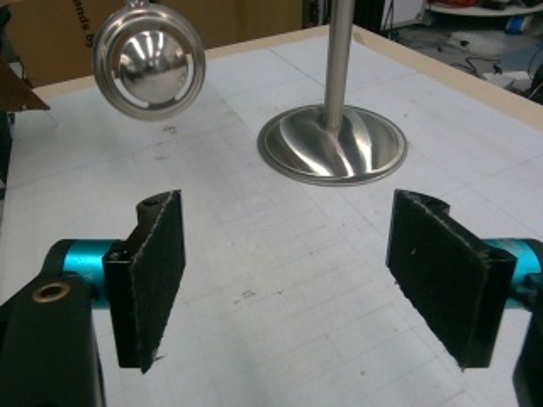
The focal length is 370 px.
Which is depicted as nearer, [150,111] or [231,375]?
[231,375]

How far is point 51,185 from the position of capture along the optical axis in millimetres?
340

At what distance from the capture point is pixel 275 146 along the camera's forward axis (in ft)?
1.20

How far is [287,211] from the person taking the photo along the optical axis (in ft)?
1.00

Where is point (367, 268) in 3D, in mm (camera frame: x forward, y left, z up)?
(260, -66, -45)

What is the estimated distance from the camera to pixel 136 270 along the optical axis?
0.07m

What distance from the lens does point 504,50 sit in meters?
2.36

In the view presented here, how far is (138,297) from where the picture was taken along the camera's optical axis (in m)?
0.07

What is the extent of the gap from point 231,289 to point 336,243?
8.5 centimetres

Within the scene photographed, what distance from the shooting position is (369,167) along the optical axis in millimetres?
337

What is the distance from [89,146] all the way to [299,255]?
0.27 meters

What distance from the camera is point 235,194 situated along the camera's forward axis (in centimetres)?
32.2

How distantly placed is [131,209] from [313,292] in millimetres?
171

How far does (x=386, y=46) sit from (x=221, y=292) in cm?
53.5

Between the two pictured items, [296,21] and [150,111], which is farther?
[296,21]

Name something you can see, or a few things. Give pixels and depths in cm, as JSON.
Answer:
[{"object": "metal ladle", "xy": [148, 60], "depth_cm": 22.5}]

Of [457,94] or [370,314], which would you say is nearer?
[370,314]

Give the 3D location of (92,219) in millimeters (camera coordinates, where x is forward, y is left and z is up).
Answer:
(303, 152, -14)
